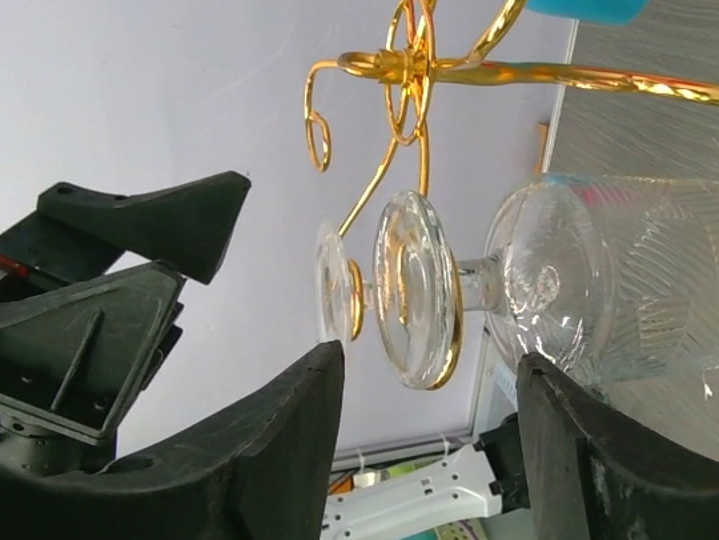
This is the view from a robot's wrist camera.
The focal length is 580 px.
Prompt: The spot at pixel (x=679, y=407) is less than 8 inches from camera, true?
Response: no

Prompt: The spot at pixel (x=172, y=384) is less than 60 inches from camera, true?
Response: yes

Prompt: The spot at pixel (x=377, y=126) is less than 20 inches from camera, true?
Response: no

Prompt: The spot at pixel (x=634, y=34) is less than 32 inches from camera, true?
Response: yes

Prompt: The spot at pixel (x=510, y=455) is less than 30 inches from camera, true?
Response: yes

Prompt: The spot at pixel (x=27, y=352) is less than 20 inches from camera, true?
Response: yes

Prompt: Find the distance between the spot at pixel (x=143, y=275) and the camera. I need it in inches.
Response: 9.6 inches

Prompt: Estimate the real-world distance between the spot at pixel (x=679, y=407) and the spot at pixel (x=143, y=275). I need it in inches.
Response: 18.8 inches

